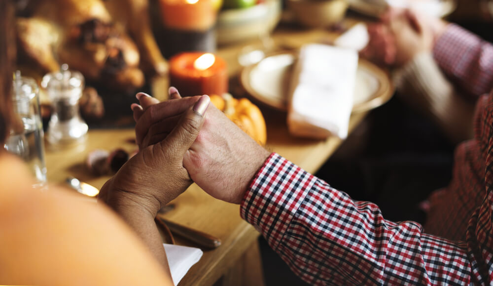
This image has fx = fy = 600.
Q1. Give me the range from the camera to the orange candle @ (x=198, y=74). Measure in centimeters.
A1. 84.8 cm.

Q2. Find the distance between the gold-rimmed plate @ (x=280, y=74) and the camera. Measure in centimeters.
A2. 96.6 cm.

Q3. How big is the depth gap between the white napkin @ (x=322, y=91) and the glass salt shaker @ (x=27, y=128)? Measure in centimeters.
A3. 14.5 cm.

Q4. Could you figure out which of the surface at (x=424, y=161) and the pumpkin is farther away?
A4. The surface at (x=424, y=161).

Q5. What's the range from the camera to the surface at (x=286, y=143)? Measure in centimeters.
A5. 84.9 cm.

